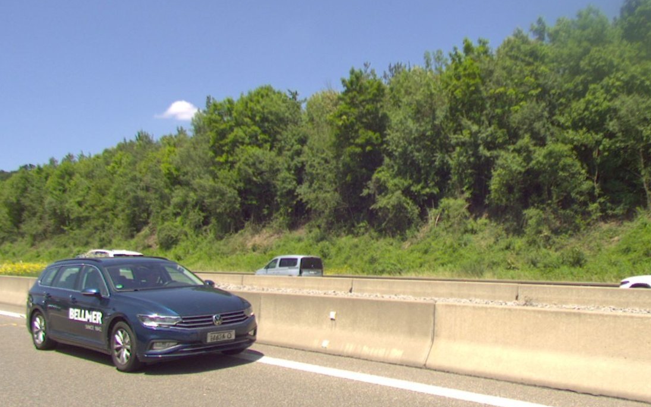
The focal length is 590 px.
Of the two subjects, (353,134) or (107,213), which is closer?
(353,134)

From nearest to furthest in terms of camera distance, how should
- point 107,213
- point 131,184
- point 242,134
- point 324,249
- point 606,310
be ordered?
point 606,310
point 324,249
point 242,134
point 131,184
point 107,213

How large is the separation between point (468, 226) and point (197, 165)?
34.2 m

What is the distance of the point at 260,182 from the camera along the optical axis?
57185 millimetres

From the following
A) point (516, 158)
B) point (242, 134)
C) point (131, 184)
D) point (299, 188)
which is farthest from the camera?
point (131, 184)

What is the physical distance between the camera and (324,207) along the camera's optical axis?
160 feet

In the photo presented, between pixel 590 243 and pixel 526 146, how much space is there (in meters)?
7.05

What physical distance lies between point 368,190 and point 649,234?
78.6 ft

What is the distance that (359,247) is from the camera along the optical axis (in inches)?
1782

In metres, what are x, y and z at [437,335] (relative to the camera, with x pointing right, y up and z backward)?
(1.41, -1.61, -7.31)

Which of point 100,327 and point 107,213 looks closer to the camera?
point 100,327

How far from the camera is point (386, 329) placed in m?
7.87

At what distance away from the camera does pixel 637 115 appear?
33272 mm

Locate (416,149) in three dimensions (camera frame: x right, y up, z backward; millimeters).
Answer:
(6877, 3958, -44602)

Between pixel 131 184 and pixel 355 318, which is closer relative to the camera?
pixel 355 318

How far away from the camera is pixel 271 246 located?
53.9m

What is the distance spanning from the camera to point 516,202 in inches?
1588

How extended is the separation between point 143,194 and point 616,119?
5542 centimetres

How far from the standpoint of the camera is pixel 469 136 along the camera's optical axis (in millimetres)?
47885

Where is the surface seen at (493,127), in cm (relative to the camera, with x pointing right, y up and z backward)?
(1163, 507, -4078)

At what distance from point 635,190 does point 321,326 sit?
3434 centimetres

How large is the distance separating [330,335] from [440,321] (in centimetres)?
188

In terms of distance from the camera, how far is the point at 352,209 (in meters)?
49.4
